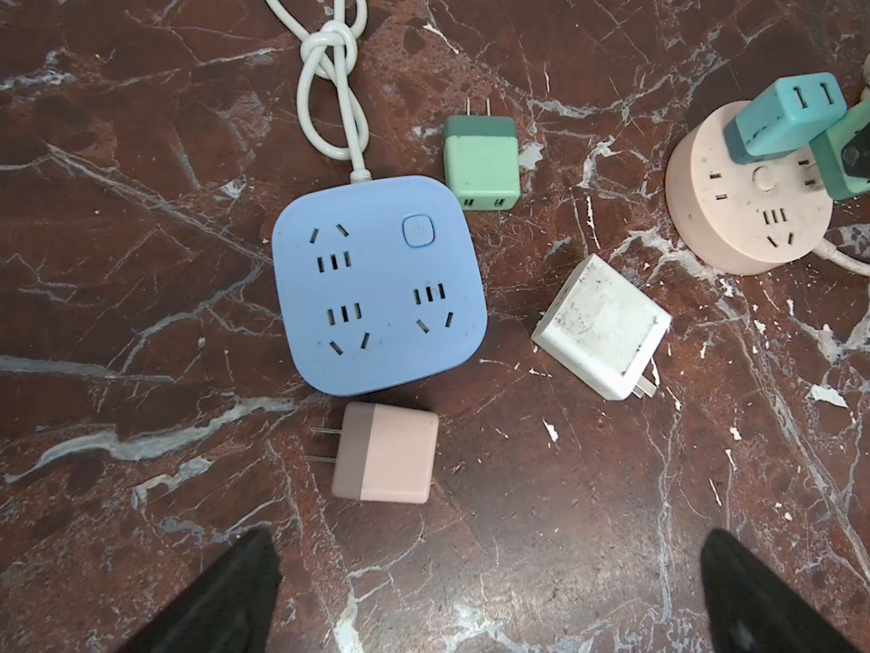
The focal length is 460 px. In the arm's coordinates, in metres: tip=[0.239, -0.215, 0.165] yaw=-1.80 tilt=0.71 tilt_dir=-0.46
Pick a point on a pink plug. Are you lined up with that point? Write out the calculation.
Pink plug: at (385, 453)
Going straight down, the gripper lands at: (435, 475)
Error right in the picture: about -0.024 m
Error up in the picture: about 0.011 m
Picture right, in the arm's axes = (cos(yaw), sin(yaw)) = (cos(-1.80), sin(-1.80)) = (-0.227, -0.974)
Picture up, in the arm's axes = (-sin(yaw), cos(yaw)) = (0.974, -0.227)
Move = error right * picture right + error up * picture up = -0.024 * (-0.227, -0.974) + 0.011 * (0.974, -0.227) = (0.016, 0.021) m
New position = tip + move = (0.239, -0.215) + (0.016, 0.021) = (0.255, -0.194) m
Length of the move = sqrt(0.016^2 + 0.021^2) = 0.026 m
Lined up (within 0.02 m)? 0.026 >= 0.02, so no
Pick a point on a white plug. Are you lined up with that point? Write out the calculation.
White plug: at (602, 326)
Going straight down, the gripper lands at: (435, 475)
Error right in the picture: about 0.086 m
Error up in the picture: about 0.069 m
Picture right, in the arm's axes = (cos(yaw), sin(yaw)) = (cos(-1.80), sin(-1.80)) = (-0.227, -0.974)
Picture up, in the arm's axes = (-sin(yaw), cos(yaw)) = (0.974, -0.227)
Move = error right * picture right + error up * picture up = 0.086 * (-0.227, -0.974) + 0.069 * (0.974, -0.227) = (0.048, -0.099) m
New position = tip + move = (0.239, -0.215) + (0.048, -0.099) = (0.287, -0.314) m
Length of the move = sqrt(0.048^2 + (-0.099)^2) = 0.110 m
Lined up (within 0.02 m)? 0.110 >= 0.02, so no
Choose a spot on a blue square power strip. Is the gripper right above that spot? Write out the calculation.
Blue square power strip: at (381, 284)
Going straight down, the gripper lands at: (435, 475)
Error right in the picture: about -0.029 m
Error up in the picture: about 0.087 m
Picture right, in the arm's axes = (cos(yaw), sin(yaw)) = (cos(-1.80), sin(-1.80)) = (-0.227, -0.974)
Picture up, in the arm's axes = (-sin(yaw), cos(yaw)) = (0.974, -0.227)
Move = error right * picture right + error up * picture up = -0.029 * (-0.227, -0.974) + 0.087 * (0.974, -0.227) = (0.091, 0.008) m
New position = tip + move = (0.239, -0.215) + (0.091, 0.008) = (0.330, -0.207) m
Length of the move = sqrt(0.091^2 + 0.008^2) = 0.091 m
Lined up (within 0.02 m)? 0.091 >= 0.02, so no
